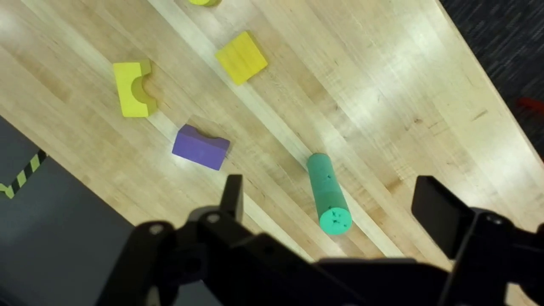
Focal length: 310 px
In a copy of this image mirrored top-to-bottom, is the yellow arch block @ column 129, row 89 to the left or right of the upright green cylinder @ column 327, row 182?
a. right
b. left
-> b
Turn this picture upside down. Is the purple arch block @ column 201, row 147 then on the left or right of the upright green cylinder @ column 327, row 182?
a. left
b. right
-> b
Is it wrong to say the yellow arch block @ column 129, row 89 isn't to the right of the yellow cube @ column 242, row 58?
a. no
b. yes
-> a
